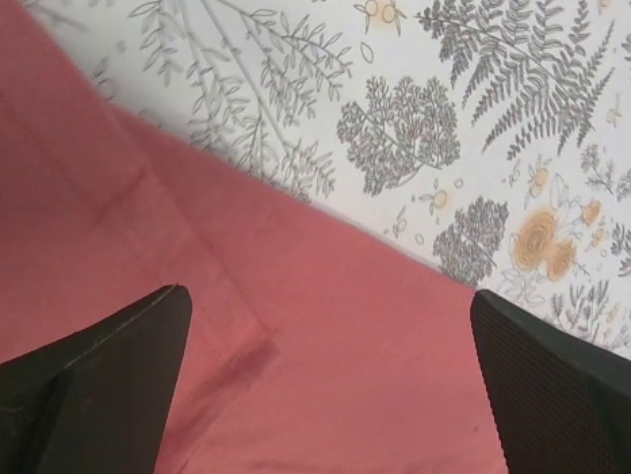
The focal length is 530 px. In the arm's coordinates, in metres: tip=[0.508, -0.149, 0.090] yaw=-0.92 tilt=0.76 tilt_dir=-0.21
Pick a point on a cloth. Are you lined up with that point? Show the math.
Cloth: pixel (331, 427)
Going straight down, the gripper lands at: (224, 226)
Offset right in the picture ≈ 0.047 m
Offset up in the picture ≈ -0.122 m
Picture right, in the arm's axes = (cos(yaw), sin(yaw)) = (cos(-0.92), sin(-0.92)) = (0.606, -0.796)
Picture up, in the arm's axes = (-sin(yaw), cos(yaw)) = (0.796, 0.606)
Move = offset right * picture right + offset up * picture up = 0.047 * (0.606, -0.796) + (-0.122) * (0.796, 0.606) = (-0.069, -0.111) m
Target = tip + move = (0.508, -0.149) + (-0.069, -0.111) = (0.439, -0.260) m
Distance to move = sqrt((-0.069)^2 + (-0.111)^2) = 0.131 m
Lined up (within 0.02 m)? 0.131 >= 0.02, so no
